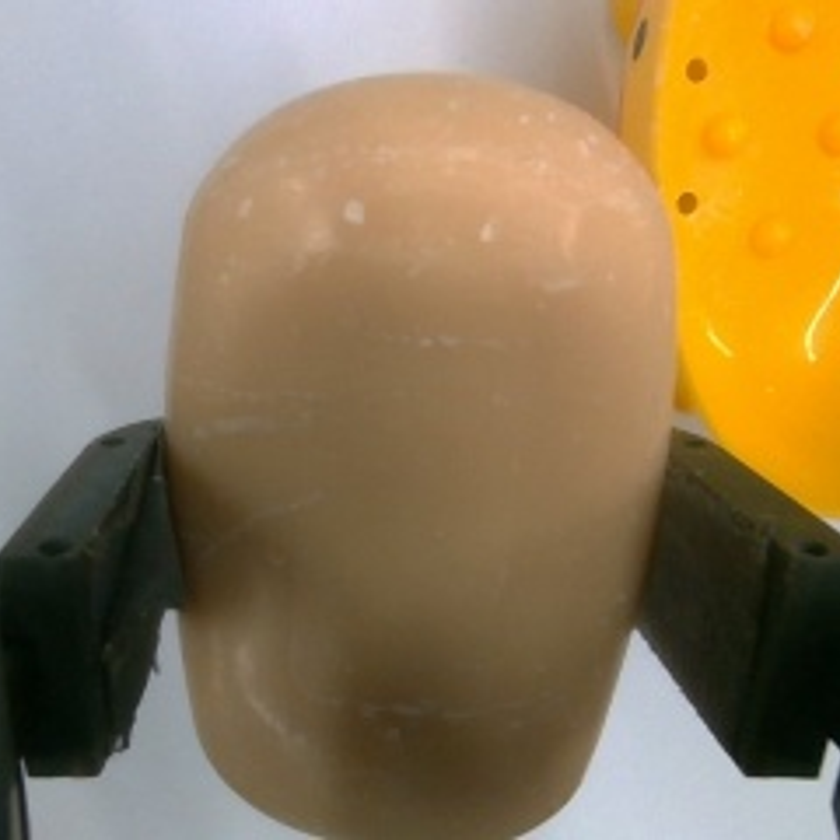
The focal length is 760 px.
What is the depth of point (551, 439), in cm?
7.3
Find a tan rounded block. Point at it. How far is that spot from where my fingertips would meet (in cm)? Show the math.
Where the fingertips would meet: at (381, 464), depth ≈ 11.2 cm
Tan rounded block: at (421, 435), depth ≈ 7.2 cm
Forward = object depth - fingertip depth = 7.2 - 11.2 = -4.0 cm
Right of the fingertips ≈ 0.1 cm
Down from the fingertips ≈ -0.5 cm
Total distance = sqrt(forward^2 + right^2 + down^2) = sqrt((-4.0)^2 + 0.1^2 + (-0.5)^2) = 4.0 cm
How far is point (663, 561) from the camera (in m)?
0.086
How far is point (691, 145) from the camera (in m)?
0.133
